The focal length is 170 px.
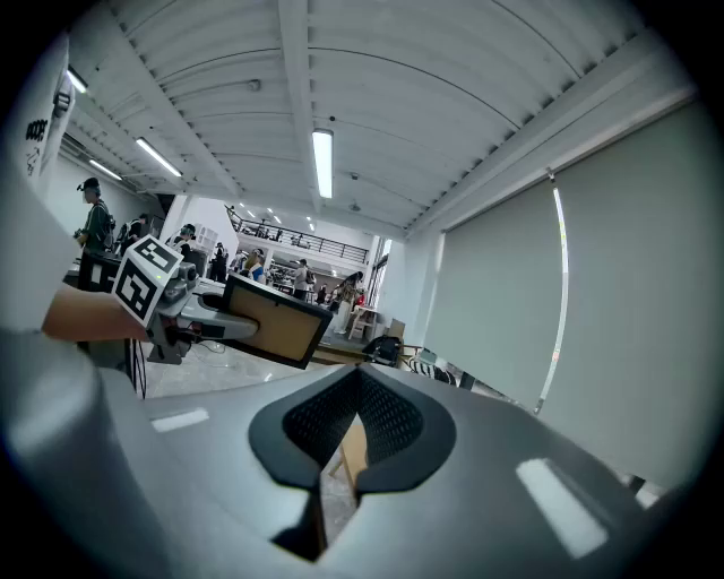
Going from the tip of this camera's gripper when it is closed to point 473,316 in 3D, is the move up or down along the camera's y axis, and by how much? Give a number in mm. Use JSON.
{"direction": "down", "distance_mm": 275}

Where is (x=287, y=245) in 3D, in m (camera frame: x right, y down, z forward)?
(-2.693, -1.418, 5.853)

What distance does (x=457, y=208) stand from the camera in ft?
6.572

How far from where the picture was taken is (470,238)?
74.72 inches

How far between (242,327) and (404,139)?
2096 mm

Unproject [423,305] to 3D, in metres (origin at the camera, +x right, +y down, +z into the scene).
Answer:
(0.925, 0.315, 2.476)

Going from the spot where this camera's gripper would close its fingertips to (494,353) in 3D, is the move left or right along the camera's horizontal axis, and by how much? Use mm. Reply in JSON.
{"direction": "right", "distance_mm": 1166}

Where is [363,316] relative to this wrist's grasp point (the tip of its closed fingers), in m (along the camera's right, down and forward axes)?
(0.045, 0.685, 3.897)

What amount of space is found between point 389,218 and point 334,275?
3.581 m

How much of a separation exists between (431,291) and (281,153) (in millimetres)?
2995

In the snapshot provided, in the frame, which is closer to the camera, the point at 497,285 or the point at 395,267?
the point at 497,285

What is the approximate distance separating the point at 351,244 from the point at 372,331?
10.890ft

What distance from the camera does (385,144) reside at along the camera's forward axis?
5.120 ft

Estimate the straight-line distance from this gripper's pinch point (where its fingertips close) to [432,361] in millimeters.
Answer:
1746

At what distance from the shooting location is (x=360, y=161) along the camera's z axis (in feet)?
6.286

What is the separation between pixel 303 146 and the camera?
1667mm

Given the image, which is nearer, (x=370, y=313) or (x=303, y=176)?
(x=303, y=176)

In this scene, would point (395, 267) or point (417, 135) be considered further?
point (395, 267)

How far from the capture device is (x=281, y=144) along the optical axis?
5.724 feet

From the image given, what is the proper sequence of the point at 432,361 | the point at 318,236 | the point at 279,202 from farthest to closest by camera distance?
the point at 318,236, the point at 279,202, the point at 432,361

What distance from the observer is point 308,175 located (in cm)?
226.4

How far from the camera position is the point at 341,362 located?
9.363 ft

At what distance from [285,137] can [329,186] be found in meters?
0.857

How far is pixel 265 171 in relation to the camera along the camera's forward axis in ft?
7.846

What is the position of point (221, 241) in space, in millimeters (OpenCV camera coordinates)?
(-5344, -1653, 5316)

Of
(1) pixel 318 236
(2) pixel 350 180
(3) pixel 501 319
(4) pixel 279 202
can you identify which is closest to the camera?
(3) pixel 501 319

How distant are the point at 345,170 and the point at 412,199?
1.124 metres
